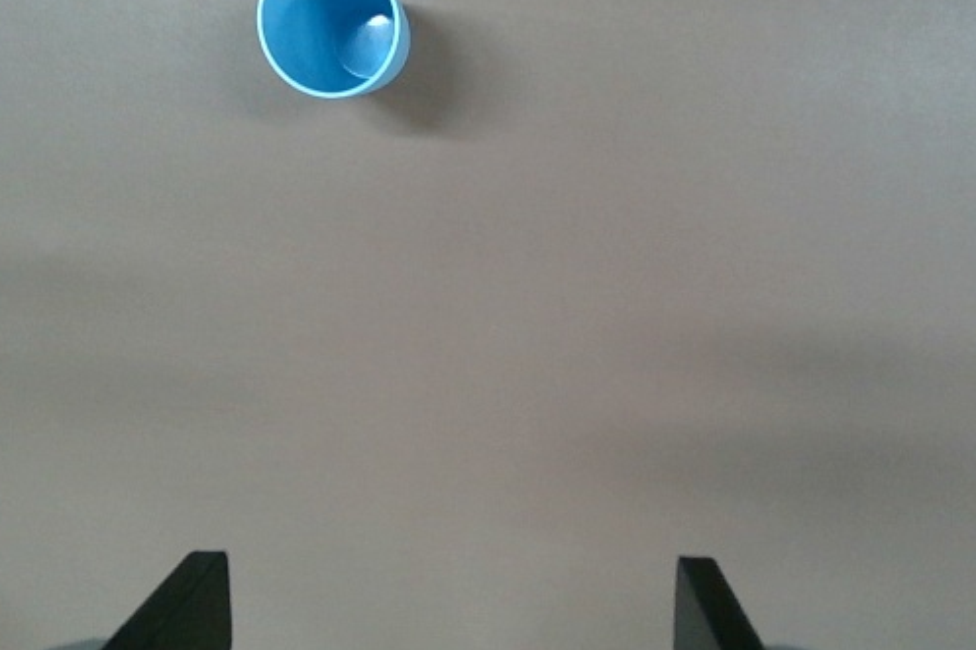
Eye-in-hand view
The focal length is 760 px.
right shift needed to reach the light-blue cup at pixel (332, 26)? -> No.
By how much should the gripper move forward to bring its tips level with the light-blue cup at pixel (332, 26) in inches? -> 14 in.
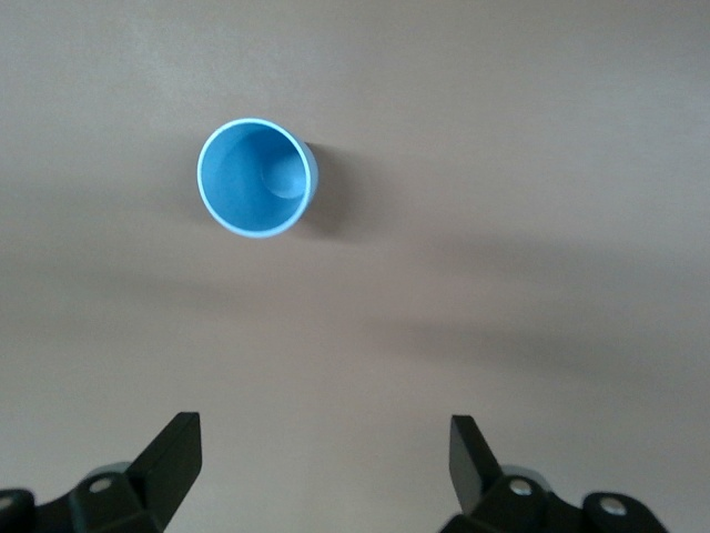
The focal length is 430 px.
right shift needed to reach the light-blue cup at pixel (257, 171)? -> No.
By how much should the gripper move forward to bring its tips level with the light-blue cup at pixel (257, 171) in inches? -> 9 in.
